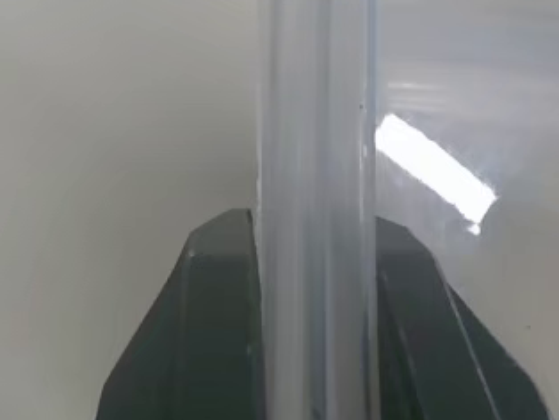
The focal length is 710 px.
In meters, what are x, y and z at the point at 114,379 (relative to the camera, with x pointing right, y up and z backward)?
(-0.016, -0.016, -0.068)

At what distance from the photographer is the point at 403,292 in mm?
73

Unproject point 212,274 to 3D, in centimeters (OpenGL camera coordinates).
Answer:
(-0.7, -0.7, -7.2)

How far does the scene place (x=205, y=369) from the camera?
6.3 cm

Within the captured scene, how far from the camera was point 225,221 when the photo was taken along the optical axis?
82 mm

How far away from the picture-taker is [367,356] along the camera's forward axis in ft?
0.240

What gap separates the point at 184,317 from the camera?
6.8 centimetres

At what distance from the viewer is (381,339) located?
0.071 meters

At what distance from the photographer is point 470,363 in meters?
0.067

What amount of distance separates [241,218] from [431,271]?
0.022 metres

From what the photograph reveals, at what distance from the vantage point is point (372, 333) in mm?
73

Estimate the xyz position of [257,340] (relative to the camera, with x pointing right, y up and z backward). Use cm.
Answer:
(-0.2, -1.2, -6.5)

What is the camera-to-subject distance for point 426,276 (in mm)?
76
